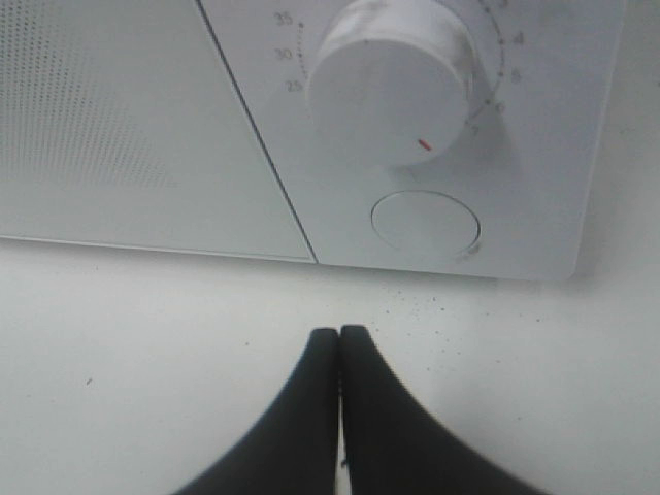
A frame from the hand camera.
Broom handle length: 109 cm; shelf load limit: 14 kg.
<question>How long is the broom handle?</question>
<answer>The broom handle is 109 cm long.</answer>
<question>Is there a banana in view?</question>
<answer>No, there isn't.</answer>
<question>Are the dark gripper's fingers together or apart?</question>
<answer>The dark gripper's fingers are together.</answer>
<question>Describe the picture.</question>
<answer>A dark gripper points over a pale surface toward a white appliance with a perforated panel, a large numbered dial and a round button below it.</answer>
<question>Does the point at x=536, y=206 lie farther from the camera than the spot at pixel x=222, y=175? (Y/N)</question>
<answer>N</answer>
